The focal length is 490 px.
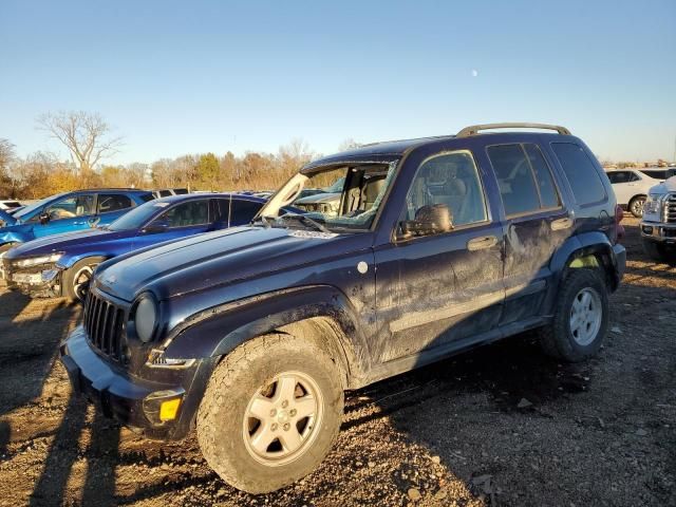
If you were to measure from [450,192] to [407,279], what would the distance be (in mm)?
872

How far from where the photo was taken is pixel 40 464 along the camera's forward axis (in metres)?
3.14

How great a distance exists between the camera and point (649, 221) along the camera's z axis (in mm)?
8961

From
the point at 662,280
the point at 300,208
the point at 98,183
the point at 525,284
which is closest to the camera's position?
the point at 525,284

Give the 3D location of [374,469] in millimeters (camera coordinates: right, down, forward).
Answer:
(222, 1314, 2965)

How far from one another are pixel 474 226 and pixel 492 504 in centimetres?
187

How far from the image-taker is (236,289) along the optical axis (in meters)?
2.70

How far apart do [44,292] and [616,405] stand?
23.5ft

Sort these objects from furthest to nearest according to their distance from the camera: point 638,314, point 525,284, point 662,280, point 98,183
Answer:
point 98,183
point 662,280
point 638,314
point 525,284

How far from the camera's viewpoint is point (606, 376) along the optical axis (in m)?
4.22

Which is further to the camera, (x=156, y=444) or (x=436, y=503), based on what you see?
(x=156, y=444)

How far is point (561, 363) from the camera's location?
453cm

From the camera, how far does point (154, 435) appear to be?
2.54 meters

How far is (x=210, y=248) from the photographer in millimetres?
3279

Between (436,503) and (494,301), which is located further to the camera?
(494,301)

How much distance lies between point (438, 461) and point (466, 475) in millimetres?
207

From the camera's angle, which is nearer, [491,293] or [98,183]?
[491,293]

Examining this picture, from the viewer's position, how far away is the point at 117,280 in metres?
3.08

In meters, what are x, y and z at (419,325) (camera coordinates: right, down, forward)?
(0.56, 0.49, 3.31)

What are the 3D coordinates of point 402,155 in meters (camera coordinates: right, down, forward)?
(0.47, -0.71, 3.53)

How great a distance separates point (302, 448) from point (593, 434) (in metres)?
1.96

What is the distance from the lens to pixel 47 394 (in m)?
4.26

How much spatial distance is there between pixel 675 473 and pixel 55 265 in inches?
290
